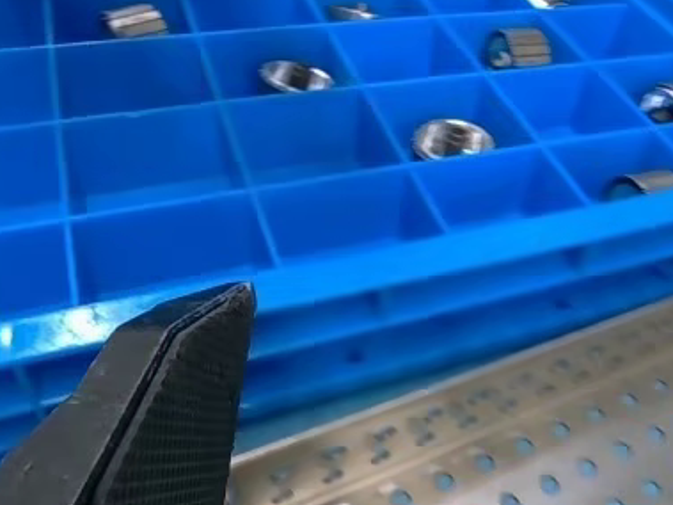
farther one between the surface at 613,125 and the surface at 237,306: surface at 613,125
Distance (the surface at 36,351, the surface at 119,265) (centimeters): 6.4
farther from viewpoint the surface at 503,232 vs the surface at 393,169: surface at 393,169
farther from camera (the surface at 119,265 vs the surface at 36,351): surface at 119,265
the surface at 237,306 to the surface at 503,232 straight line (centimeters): 11.5
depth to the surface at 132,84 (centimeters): 27.7
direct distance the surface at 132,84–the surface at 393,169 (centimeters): 11.2
